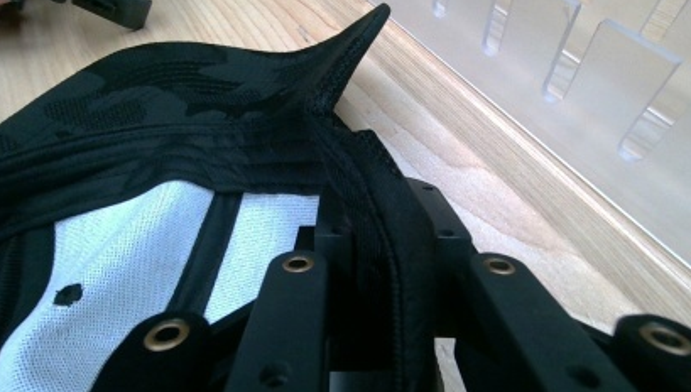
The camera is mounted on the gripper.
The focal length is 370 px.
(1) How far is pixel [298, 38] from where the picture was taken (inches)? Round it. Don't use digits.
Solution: nine inches
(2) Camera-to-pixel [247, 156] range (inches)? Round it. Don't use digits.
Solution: seven inches
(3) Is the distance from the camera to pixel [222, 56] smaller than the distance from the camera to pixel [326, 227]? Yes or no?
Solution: no
